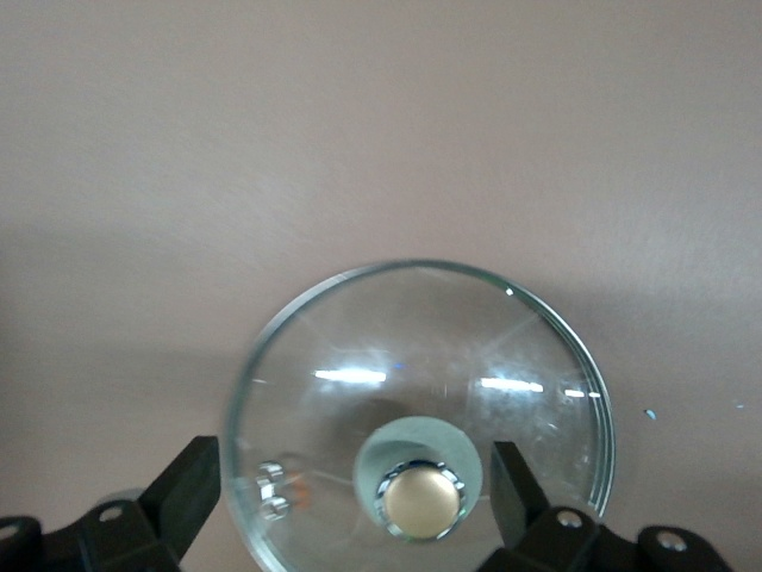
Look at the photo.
Q1. L/R offset to the copper knob from the tips? Measure in metres. Return JSON. Use signs: + is right.
A1. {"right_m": 0.028}

Q2. What is the up/down distance the TCP must travel in the tool frame to align with the copper knob? Measure in metres. Return JSON. Count up as positive.
A2. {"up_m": -0.048}

Q3. the depth at the copper knob? Measure in metres. Return JSON.
A3. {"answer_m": 0.230}

